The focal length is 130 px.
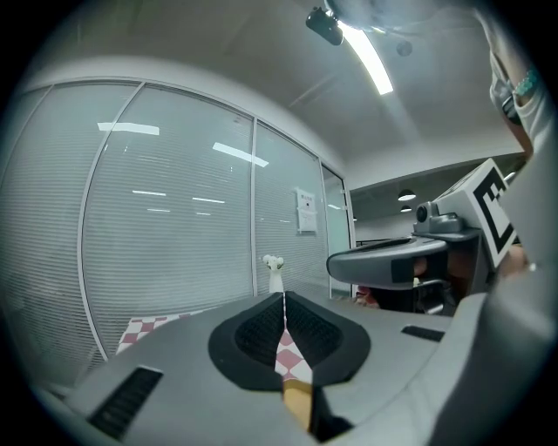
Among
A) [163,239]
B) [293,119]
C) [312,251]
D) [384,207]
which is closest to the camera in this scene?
[163,239]

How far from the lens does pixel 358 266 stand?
0.105 meters

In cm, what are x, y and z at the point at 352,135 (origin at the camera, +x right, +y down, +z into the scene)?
(158.4, -201.0, 237.3)

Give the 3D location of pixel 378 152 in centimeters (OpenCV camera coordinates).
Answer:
(189.1, -143.2, 200.8)

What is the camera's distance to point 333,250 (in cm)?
178.0

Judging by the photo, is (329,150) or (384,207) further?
(384,207)

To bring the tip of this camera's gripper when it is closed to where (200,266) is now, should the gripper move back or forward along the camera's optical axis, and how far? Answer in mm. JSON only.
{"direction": "forward", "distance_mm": 583}

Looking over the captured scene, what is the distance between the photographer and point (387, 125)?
70.41 inches

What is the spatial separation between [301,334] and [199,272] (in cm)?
81.1

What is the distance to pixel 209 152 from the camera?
80.1 centimetres

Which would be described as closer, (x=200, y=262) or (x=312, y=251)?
(x=200, y=262)

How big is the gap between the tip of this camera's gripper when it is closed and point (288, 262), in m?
1.095

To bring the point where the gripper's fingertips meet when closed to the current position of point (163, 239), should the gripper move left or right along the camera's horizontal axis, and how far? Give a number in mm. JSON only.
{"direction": "left", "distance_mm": 658}

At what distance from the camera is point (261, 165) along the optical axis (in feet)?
3.628

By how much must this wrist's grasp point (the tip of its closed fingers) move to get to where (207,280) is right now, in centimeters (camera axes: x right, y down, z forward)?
(-45.8, 28.8, 59.8)

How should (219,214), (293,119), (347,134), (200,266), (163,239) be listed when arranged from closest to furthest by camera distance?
(163,239) < (200,266) < (219,214) < (293,119) < (347,134)

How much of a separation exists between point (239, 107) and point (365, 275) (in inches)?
60.36

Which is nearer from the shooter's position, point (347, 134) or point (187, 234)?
point (187, 234)

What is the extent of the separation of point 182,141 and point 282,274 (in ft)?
4.216

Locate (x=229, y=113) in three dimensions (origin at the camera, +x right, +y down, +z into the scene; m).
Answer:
(-0.466, -1.012, 0.927)

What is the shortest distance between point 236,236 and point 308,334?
0.869 m

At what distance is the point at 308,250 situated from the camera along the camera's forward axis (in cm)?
137.1

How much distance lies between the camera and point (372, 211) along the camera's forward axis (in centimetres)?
494.6

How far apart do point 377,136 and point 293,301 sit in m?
3.335

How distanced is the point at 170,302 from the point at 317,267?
1.387 metres

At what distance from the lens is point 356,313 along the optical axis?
0.208 ft

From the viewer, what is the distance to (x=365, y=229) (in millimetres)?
5304
